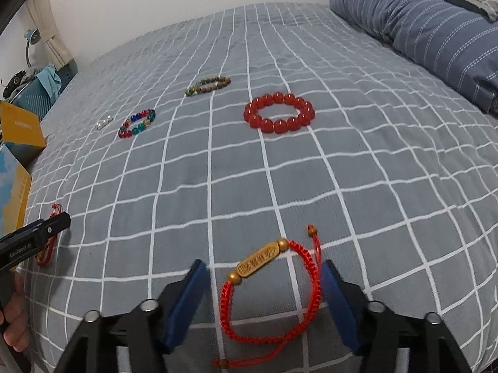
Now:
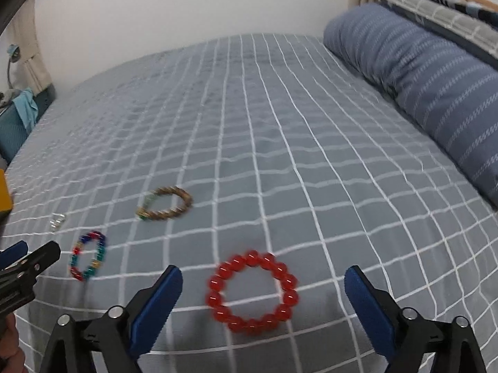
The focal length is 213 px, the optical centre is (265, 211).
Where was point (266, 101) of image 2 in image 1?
[282, 43]
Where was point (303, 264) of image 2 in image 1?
[316, 99]
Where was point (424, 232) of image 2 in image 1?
[412, 99]
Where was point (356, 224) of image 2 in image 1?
[354, 87]
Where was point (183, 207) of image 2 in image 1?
[225, 84]
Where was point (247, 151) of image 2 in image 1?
[270, 62]
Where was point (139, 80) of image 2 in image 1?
[164, 43]
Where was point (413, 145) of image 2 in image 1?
[404, 66]
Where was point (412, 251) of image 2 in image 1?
[402, 105]
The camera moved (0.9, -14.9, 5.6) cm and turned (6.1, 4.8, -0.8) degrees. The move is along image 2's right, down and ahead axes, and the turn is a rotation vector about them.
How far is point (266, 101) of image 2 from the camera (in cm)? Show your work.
Same point in image 1: (282, 43)
Lens distortion: too large to triangulate
Depth: about 40.1 cm
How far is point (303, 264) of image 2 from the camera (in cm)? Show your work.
Same point in image 1: (316, 99)
Lens distortion: too large to triangulate
Depth: about 17.6 cm
